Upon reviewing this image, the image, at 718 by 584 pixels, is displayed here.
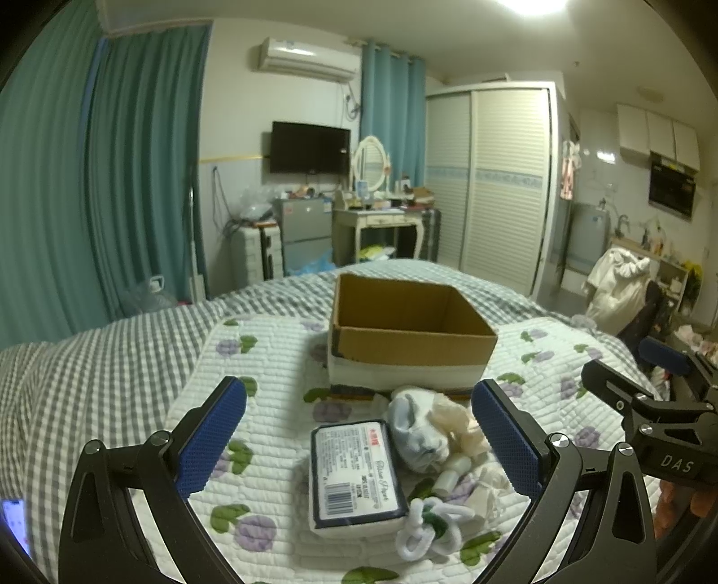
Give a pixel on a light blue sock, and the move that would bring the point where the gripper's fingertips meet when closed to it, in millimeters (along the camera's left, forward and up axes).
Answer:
(415,431), offset (-58, 112, -90)

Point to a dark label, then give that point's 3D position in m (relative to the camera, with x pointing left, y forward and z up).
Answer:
(354, 475), at (0.001, 0.212, -0.154)

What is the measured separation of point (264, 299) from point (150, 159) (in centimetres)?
179.5

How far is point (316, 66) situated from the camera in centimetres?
165.1

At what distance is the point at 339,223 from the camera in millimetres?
2300

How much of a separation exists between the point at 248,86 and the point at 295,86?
0.402 meters

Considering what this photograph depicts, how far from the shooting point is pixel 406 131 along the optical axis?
96.06 inches

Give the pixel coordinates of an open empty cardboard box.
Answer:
(412,332)

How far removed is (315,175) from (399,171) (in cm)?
91.7

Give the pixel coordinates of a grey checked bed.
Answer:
(89,368)

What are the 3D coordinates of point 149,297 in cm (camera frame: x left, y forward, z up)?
(120.7, 129.4, 2.7)

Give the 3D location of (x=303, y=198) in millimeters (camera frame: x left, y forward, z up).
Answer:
(370, 1854, 734)

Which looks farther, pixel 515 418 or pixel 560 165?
pixel 560 165

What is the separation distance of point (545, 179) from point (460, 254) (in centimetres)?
118.6

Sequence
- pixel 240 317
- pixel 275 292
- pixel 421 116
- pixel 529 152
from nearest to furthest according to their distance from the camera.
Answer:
pixel 240 317, pixel 275 292, pixel 529 152, pixel 421 116

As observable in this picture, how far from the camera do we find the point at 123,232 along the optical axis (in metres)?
1.430

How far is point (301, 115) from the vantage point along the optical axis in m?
1.886

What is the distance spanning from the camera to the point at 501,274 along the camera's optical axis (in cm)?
233.1

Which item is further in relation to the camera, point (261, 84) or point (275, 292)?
point (261, 84)

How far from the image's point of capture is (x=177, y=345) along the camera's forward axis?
397 millimetres

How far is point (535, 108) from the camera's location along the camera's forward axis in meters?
1.523
